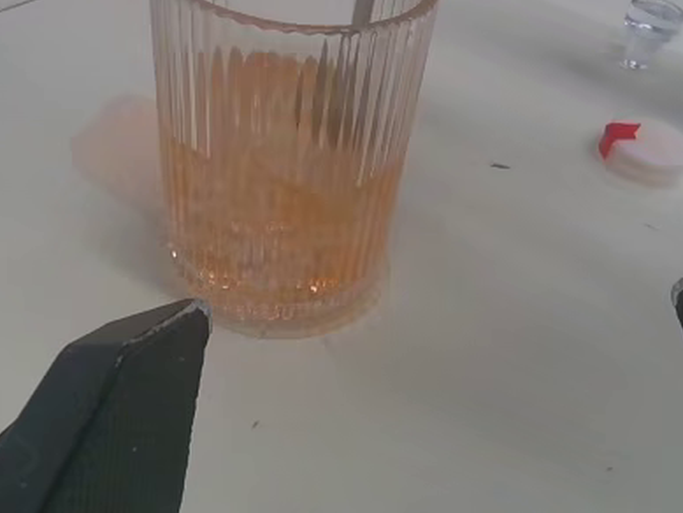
The spot at pixel (394, 139) sits 0.18 meters from the camera.
Along the camera's viewing axis, the spot at pixel (283, 113) is 0.16 meters out.
The spot at pixel (367, 104) is at a depth of 0.16 meters.
